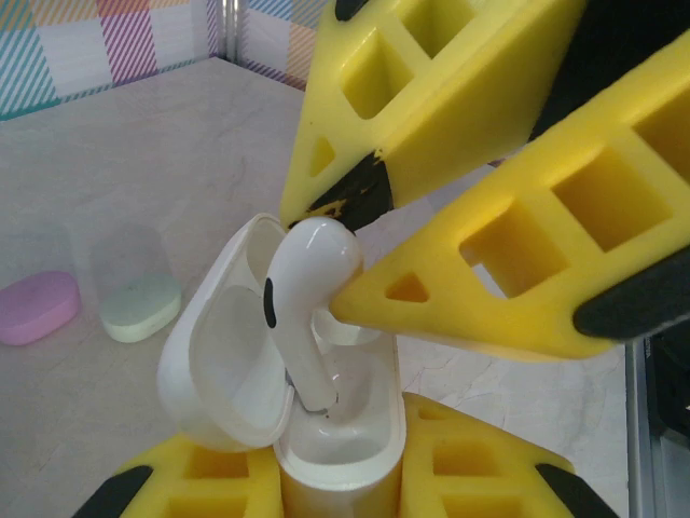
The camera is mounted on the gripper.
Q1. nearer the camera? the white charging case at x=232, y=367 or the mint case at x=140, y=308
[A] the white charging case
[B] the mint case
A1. A

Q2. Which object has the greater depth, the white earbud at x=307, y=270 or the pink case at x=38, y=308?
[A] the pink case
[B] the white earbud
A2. A

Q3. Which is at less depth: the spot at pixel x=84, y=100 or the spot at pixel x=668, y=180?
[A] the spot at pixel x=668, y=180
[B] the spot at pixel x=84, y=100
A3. A

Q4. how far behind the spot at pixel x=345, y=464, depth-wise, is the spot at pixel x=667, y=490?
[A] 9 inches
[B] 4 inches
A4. A

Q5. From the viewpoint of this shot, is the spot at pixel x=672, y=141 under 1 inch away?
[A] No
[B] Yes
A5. A

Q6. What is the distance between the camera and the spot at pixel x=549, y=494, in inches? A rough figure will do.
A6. 2 inches

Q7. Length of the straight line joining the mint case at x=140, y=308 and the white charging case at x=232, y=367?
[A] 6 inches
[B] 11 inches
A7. B

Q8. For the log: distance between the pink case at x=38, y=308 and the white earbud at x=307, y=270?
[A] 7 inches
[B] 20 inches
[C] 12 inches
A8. C

